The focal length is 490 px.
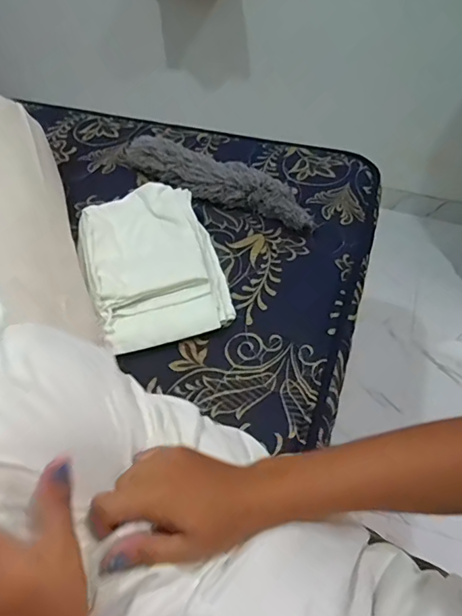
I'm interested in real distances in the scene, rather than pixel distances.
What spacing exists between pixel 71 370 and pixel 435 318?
4.289ft

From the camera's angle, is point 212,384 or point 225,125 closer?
point 212,384

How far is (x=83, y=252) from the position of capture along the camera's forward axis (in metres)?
0.789

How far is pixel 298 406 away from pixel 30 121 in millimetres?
706

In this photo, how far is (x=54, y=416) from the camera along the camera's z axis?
1.203 ft

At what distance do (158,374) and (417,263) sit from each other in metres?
1.199

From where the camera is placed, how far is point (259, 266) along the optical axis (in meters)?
0.790

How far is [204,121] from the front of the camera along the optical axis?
187.6 centimetres

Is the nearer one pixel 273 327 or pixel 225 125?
pixel 273 327

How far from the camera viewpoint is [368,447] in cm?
40.4

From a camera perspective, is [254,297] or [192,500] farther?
[254,297]

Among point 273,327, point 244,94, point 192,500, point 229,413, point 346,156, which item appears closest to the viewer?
point 192,500

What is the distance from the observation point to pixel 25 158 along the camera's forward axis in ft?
2.535

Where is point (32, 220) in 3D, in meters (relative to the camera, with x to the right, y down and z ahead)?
(-0.269, -0.120, 0.671)

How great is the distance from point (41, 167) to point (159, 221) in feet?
0.700

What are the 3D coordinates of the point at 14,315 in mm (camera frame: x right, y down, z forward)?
(-254, 9, 582)

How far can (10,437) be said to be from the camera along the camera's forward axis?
1.139 ft

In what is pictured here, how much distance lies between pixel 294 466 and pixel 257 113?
1.709 meters

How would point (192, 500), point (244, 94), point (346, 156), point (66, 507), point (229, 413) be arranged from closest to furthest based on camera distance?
point (66, 507)
point (192, 500)
point (229, 413)
point (346, 156)
point (244, 94)

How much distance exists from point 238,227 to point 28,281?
37.7 cm

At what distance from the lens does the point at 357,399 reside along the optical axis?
4.107 feet

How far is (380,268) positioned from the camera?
60.18 inches

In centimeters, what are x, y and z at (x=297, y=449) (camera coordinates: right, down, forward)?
(8.0, 16.8, 57.8)
